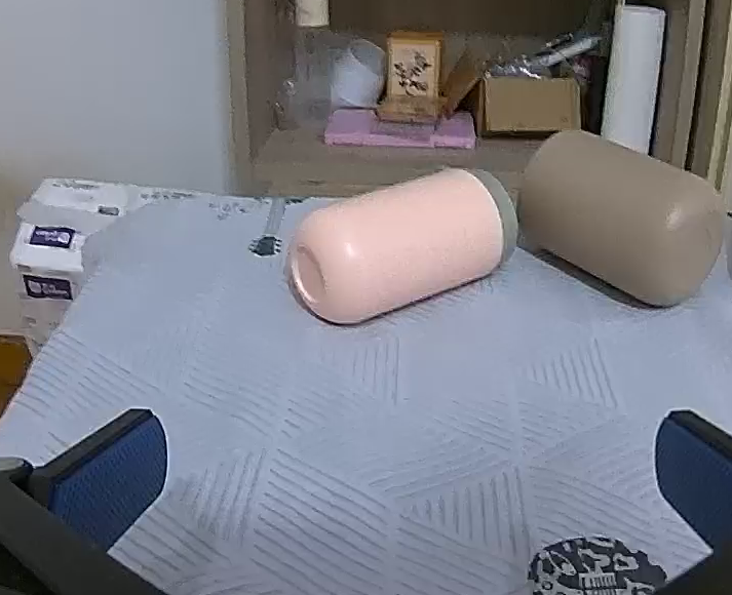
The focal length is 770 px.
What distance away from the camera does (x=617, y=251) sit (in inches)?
15.48

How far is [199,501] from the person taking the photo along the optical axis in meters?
0.279

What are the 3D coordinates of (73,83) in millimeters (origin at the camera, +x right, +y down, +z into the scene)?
(-476, -338, 1143)

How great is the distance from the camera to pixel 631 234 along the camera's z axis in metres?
0.385

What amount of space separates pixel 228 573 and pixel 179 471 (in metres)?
0.058

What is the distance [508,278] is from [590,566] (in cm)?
21.1

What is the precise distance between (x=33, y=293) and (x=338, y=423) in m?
0.776

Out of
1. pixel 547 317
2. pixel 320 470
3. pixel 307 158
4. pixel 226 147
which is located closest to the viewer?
pixel 320 470

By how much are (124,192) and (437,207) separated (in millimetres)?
748

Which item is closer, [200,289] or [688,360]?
[688,360]

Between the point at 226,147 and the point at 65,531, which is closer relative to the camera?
the point at 65,531

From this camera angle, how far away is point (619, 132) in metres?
0.829

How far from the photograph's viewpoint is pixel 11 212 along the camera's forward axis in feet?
4.168

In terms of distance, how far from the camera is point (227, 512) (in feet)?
0.897

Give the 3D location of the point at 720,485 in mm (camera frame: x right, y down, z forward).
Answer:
(57, 31, 113)

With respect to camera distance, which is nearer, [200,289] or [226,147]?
[200,289]

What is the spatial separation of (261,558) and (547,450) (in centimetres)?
12.6

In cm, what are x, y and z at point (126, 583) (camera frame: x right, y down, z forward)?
(-2.4, 2.9, 7.1)

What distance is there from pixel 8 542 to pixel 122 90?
1176 mm

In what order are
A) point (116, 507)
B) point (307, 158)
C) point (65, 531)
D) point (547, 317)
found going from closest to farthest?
point (65, 531) < point (116, 507) < point (547, 317) < point (307, 158)

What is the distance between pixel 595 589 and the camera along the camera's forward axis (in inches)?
9.52

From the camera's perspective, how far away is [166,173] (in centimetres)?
121.0

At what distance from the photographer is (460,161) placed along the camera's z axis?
832 millimetres
